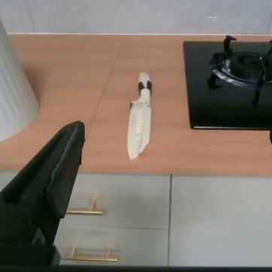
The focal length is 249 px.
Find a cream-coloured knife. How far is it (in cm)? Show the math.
Location: (138, 117)
Endpoints: (128, 115), (150, 117)
Span in pixels = √((150 − 128)² + (117 − 115)²) = 22 px
Physical span ≈ 4.4 cm
Distance from the camera = focal length × physical span / span in pixels = 249 × 4.4 / 22 = 49.8 cm
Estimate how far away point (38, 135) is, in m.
0.450
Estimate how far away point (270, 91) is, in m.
0.559
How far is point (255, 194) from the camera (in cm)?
48.5
